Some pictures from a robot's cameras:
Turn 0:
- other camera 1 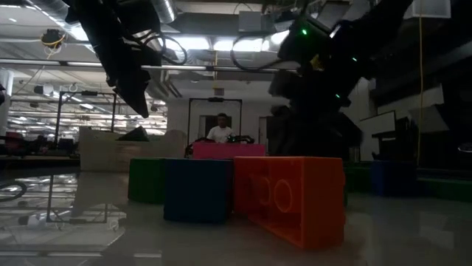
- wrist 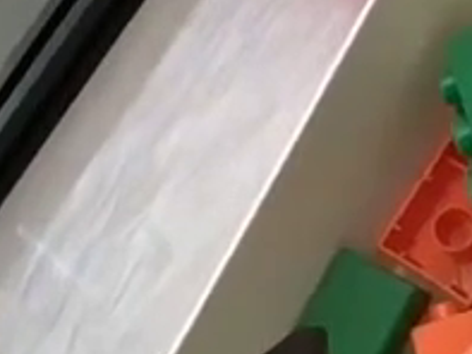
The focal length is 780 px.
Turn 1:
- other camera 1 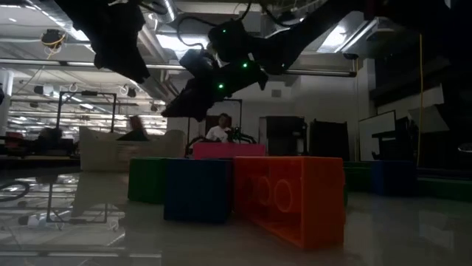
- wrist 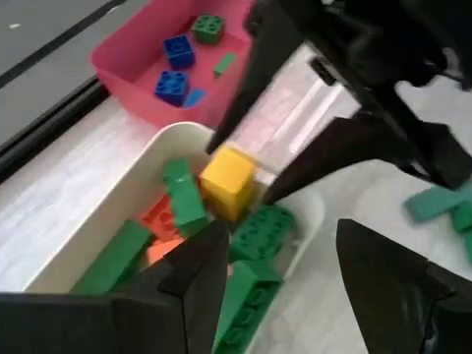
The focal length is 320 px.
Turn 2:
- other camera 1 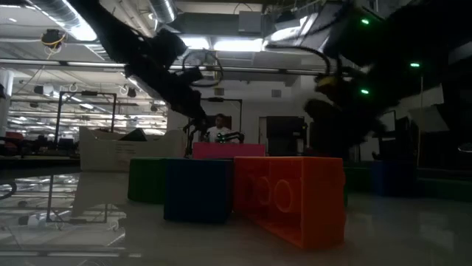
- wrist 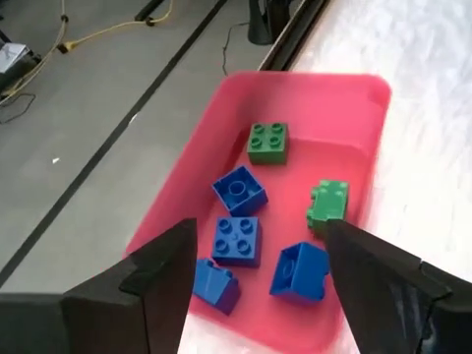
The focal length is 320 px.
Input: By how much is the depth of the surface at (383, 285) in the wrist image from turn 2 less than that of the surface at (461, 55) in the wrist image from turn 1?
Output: 3.6 centimetres.
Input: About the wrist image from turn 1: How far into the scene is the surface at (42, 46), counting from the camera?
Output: 162.2 centimetres.
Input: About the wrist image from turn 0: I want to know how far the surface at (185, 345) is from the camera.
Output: 17.1 centimetres.
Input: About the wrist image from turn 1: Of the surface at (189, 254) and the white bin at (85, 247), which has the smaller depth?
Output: The surface at (189, 254).
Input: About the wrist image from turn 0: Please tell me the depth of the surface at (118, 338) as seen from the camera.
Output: 27.8 centimetres.
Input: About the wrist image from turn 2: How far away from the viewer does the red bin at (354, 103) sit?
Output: 24.5 centimetres.
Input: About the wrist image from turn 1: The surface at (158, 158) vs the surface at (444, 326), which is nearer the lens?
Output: The surface at (444, 326).
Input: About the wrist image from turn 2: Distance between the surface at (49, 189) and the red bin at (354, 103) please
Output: 176.1 centimetres.
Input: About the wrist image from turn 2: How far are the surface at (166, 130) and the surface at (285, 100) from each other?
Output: 146.1 centimetres.
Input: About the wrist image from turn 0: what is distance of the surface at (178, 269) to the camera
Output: 27.4 centimetres.
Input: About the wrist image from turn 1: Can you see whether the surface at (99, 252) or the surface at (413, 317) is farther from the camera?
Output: The surface at (99, 252).
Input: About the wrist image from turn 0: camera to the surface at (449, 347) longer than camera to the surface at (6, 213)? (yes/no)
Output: No.
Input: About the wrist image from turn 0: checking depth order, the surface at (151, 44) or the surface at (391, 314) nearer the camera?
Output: The surface at (391, 314).
